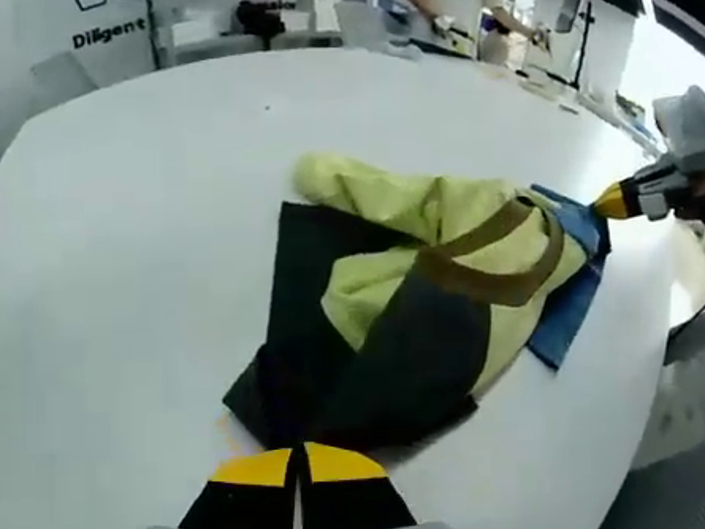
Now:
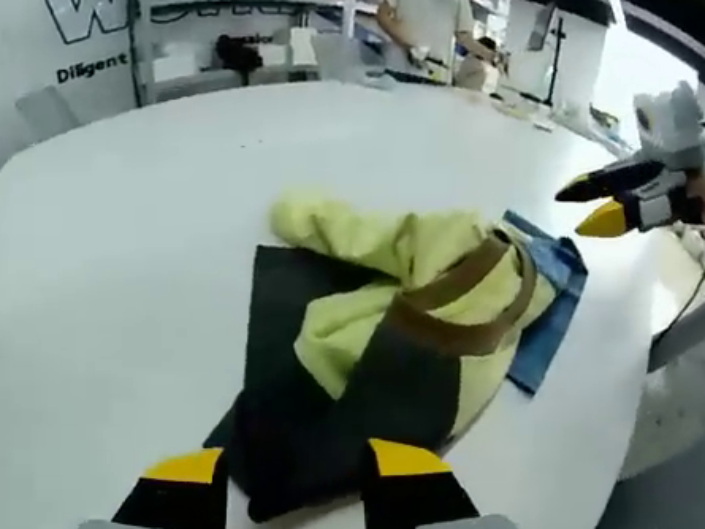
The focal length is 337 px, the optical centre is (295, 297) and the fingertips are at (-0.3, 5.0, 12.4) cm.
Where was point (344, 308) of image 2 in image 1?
[370, 267]
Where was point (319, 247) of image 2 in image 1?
[344, 206]
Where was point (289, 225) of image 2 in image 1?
[313, 184]
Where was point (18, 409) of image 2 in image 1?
[34, 375]
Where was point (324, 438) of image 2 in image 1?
[345, 390]
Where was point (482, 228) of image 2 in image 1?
[507, 195]
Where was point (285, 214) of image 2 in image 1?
[310, 173]
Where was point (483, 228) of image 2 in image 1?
[508, 195]
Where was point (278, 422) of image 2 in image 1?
[302, 377]
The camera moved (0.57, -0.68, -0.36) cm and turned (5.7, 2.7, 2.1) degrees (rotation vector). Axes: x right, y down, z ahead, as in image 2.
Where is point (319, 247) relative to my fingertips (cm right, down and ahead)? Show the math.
Match in image 1: (344, 206)
Lens distortion: small
Without the rotation = (344, 206) rotated by (-5.7, -2.7, -2.1) degrees = (324, 240)
Disparity in y = 240 - 247 = -7 px, too small to triangulate
Depth ≈ 27.6 cm
Right of the camera = (x - centre x) · depth / focal length = (319 - 295) · 27.6 / 337 = 2.0 cm
Down from the camera = (y - centre y) · depth / focal length = (247 - 297) · 27.6 / 337 = -4.1 cm
From the fingertips = (right, down, depth) - fingertips = (2.0, -4.1, 27.6) - (-0.3, 5.0, 12.4) = (2.3, -9.1, 15.2) cm
Between the fingers? no
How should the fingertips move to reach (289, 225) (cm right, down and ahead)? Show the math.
Match in image 1: (313, 184)
Lens distortion: small
Without the rotation = (313, 184) rotated by (-5.7, -2.7, -2.1) degrees = (293, 220)
Disparity in y = 220 - 225 = -5 px, too small to triangulate
Depth ≈ 29.9 cm
Right of the camera = (x - centre x) · depth / focal length = (289 - 295) · 29.9 / 337 = -0.5 cm
Down from the camera = (y - centre y) · depth / focal length = (225 - 297) · 29.9 / 337 = -6.4 cm
From the fingertips = (right, down, depth) - fingertips = (-0.5, -6.4, 29.9) - (-0.3, 5.0, 12.4) = (-0.2, -11.4, 17.5) cm
Between the fingers? no
